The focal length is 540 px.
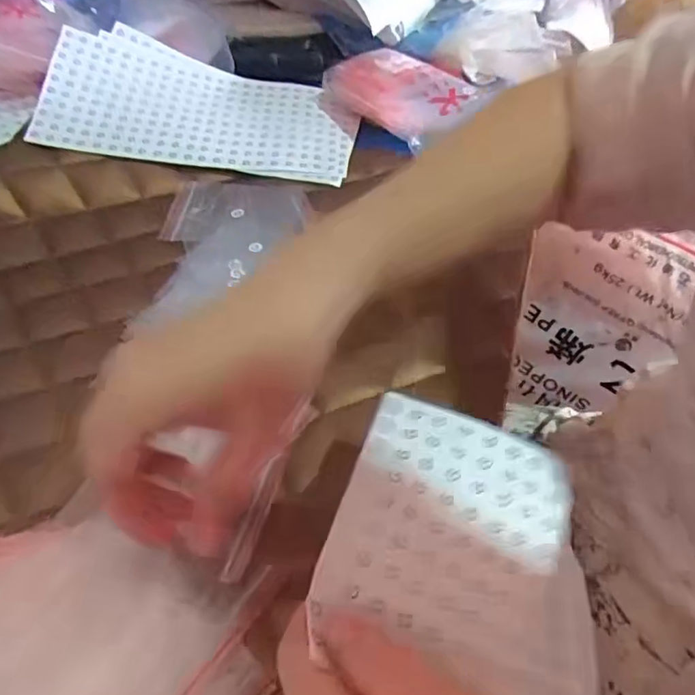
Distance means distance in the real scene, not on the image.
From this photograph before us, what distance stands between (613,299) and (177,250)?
0.466 meters

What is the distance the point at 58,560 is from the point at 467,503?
0.630 ft

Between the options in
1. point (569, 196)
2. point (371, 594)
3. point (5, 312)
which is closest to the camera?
point (371, 594)

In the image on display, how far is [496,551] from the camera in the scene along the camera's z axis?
0.706 ft

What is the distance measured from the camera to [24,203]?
16.36 inches

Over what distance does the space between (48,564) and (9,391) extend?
125mm

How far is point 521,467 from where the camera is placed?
0.239 m

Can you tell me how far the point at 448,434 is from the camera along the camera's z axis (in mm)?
241

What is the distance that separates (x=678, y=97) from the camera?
21.8cm

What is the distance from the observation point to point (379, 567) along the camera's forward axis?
200 mm

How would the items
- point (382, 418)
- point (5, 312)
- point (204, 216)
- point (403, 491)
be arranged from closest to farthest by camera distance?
point (403, 491) < point (382, 418) < point (5, 312) < point (204, 216)

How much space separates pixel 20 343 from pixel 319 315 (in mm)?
250

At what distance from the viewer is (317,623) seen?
177mm

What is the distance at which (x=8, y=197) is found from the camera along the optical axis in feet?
1.350

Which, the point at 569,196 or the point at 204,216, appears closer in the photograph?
the point at 569,196

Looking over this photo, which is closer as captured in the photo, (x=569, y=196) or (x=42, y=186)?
(x=569, y=196)

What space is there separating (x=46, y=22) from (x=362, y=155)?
0.989ft

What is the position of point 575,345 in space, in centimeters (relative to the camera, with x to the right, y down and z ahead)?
(27.7, -0.3, 64.6)

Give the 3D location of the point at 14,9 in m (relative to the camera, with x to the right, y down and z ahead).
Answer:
(-0.281, -0.286, 0.460)

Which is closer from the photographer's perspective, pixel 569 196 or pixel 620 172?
pixel 620 172

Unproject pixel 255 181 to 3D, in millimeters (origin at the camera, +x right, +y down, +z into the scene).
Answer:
(-74, -134, 437)

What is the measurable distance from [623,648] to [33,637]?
0.276 m

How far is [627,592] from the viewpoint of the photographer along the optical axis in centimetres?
26.7
